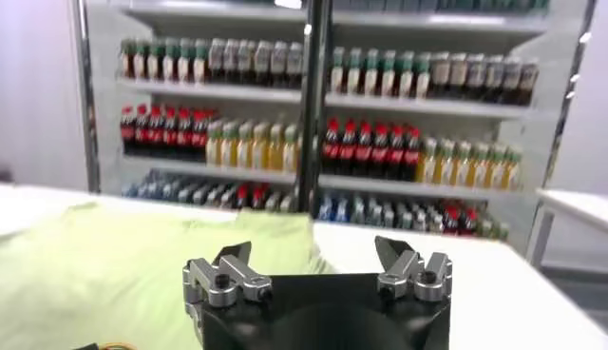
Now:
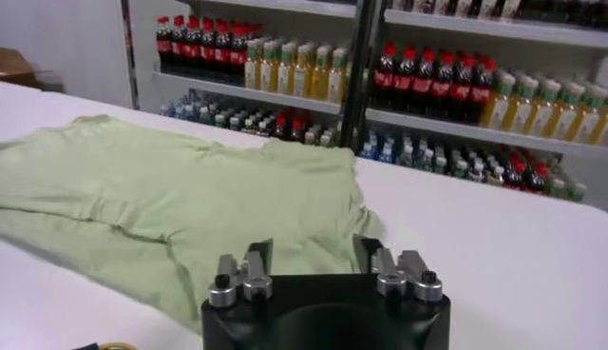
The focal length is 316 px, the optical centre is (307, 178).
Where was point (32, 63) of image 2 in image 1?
out of view
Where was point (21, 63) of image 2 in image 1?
out of view
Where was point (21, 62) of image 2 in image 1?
out of view
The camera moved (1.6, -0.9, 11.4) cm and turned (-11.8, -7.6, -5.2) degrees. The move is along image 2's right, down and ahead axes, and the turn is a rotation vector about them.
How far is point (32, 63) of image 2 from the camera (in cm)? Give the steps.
In image 1: out of view, so can't triangulate
Depth by eye ≈ 233.1 cm
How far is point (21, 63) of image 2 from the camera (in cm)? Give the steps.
In image 1: out of view, so can't triangulate
Depth by eye ≈ 229.6 cm
